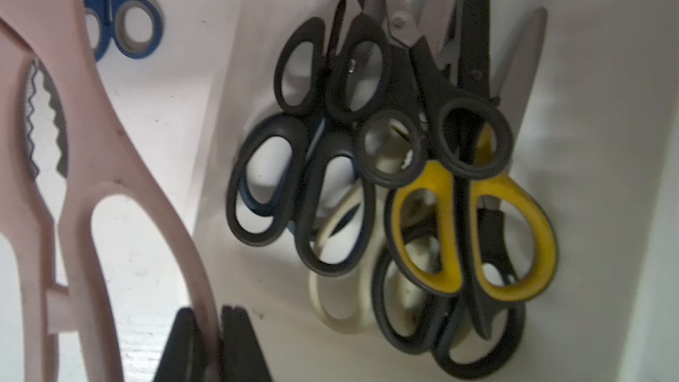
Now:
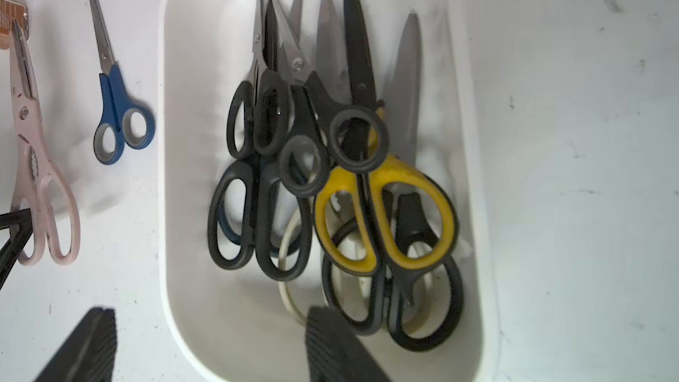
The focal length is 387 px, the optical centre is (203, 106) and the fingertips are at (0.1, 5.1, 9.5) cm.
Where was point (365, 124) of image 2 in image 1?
[472, 121]
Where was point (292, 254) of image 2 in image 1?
[338, 244]
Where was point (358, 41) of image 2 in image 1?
[479, 18]
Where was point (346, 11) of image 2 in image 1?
out of view
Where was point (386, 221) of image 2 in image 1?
[476, 239]
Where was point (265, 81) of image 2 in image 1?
[358, 28]
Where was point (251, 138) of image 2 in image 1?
[322, 92]
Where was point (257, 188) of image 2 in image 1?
[308, 156]
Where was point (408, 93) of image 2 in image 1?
[518, 98]
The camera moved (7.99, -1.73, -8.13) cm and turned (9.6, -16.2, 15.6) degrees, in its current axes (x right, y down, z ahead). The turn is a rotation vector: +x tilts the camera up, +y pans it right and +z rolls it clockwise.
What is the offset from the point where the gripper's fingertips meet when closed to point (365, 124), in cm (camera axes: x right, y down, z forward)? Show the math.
Same point in image 1: (472, 121)
Lens distortion: small
Without the rotation = (472, 121) rotated by (-9.6, 16.2, -15.6) degrees = (683, 87)
Disparity in x = 683 - 365 = 318 px
Pixels from centre = 683 - 203 = 480 px
Depth = (focal length × move right - pixels from centre × move ahead) / disparity = (387 × 7.99 - 480 × (-8.13)) / 318 = (3092.13 - (-3902.4)) / 318 = 6994.53 / 318 = 22.0 cm
Right of the camera = (x - centre x) × depth / focal length = (365 - 203) × 22.0 / 387 = 9.2 cm
Down from the camera = (y - centre y) × depth / focal length = (124 - 106) × 22.0 / 387 = 1.0 cm
Offset = (right, down, depth) - fingertips = (9.2, 1.0, 22.0) - (0.1, 5.1, 9.5) = (9.1, -4.1, 12.5) cm
Is that point where the fingertips would close? no
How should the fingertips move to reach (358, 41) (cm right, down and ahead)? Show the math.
Same point in image 1: (479, 18)
Lens distortion: small
Without the rotation = (479, 18) rotated by (-9.6, 16.2, -15.6) degrees = (632, -35)
Disparity in x = 632 - 358 = 274 px
Pixels from centre = 632 - 203 = 429 px
Depth = (focal length × move right - pixels from centre × move ahead) / disparity = (387 × 7.99 - 429 × (-8.13)) / 274 = (3092.13 - (-3487.77)) / 274 = 6579.9 / 274 = 24.0 cm
Right of the camera ≈ 9.6 cm
Down from the camera ≈ -3.8 cm
Offset = (right, down, depth) - fingertips = (9.6, -3.8, 24.0) - (0.1, 5.1, 9.5) = (9.5, -8.9, 14.5) cm
Is that point where the fingertips would close? no
